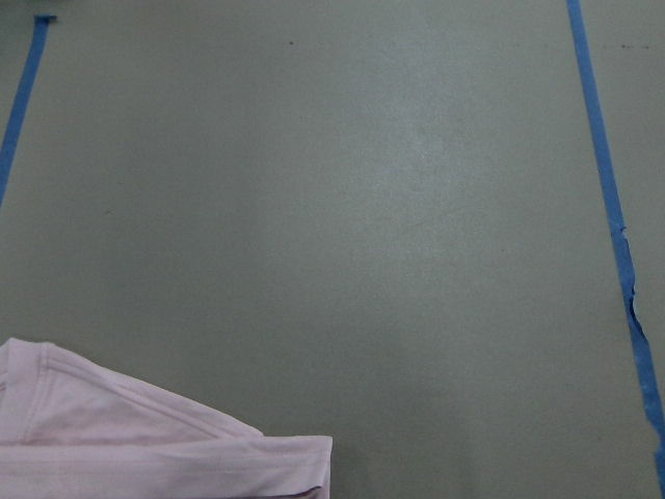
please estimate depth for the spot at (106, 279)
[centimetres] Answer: 29.2 cm
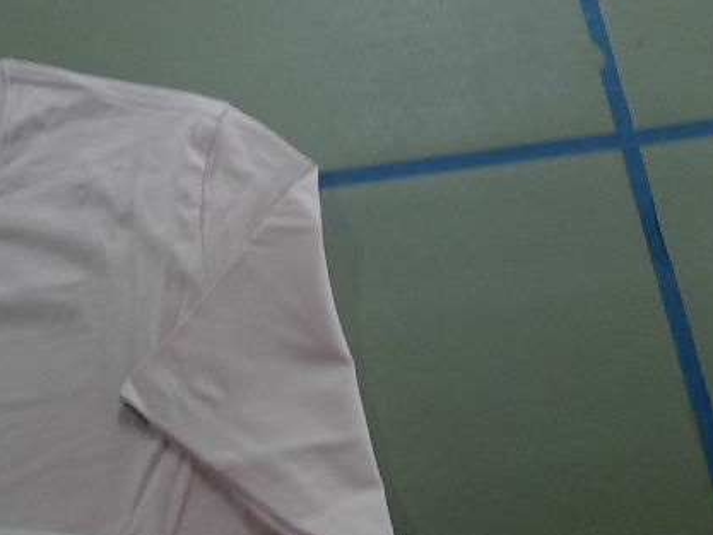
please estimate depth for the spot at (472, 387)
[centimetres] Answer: 40.0 cm
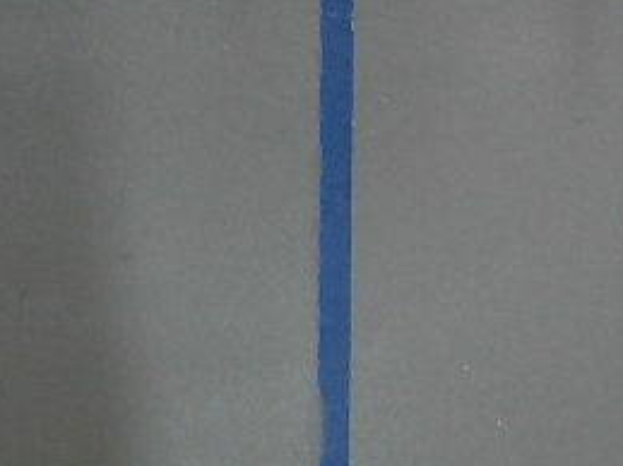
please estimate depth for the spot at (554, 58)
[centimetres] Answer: 32.8 cm
